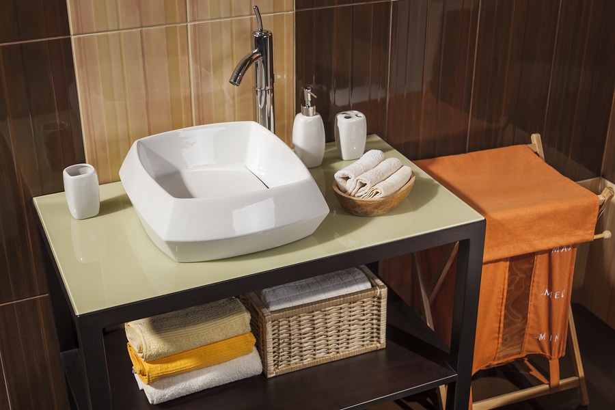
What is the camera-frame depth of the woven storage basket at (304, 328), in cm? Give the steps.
Edges: (251, 329), (387, 294)
Real size across the line of sight ≈ 33.0 cm
Size in the image = sqrt((387 - 251)^2 + (329 - 294)^2) = 140 px
Focal length ≈ 700 px
Depth = focal length * real size / size in the image = 700 * 33.0 / 140 = 165.0 cm
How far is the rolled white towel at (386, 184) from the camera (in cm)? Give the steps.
Edges: (365, 199), (410, 167)
Real size across the line of sight ≈ 11.9 cm
Size in the image = sqrt((410 - 365)^2 + (199 - 167)^2) = 55 px
Depth = focal length * real size / size in the image = 700 * 11.9 / 55 = 151.5 cm
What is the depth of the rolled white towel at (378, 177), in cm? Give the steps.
Edges: (350, 194), (399, 160)
Real size across the line of sight ≈ 13.0 cm
Size in the image = sqrt((399 - 350)^2 + (194 - 160)^2) = 60 px
Depth = focal length * real size / size in the image = 700 * 13.0 / 60 = 151.7 cm
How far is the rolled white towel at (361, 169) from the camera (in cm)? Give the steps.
Edges: (340, 190), (380, 150)
Real size across the line of sight ≈ 12.6 cm
Size in the image = sqrt((380 - 340)^2 + (190 - 150)^2) = 57 px
Depth = focal length * real size / size in the image = 700 * 12.6 / 57 = 154.7 cm
